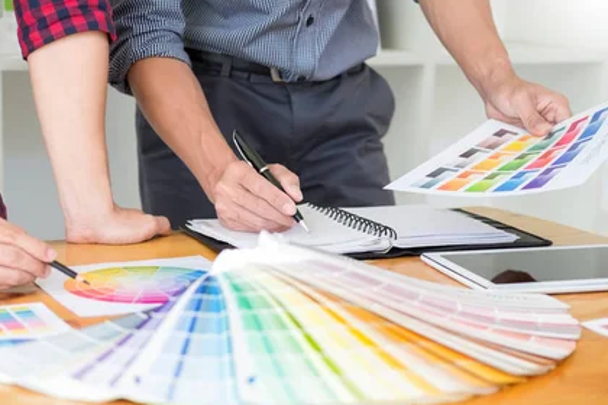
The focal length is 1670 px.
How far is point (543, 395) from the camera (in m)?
1.246
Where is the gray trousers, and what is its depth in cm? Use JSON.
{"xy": [284, 138], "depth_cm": 205.6}
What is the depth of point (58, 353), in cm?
127.5
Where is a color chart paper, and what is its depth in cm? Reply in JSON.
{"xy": [300, 339], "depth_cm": 125.3}
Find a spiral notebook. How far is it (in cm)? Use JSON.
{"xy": [381, 230], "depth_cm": 166.3}
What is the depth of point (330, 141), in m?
2.099
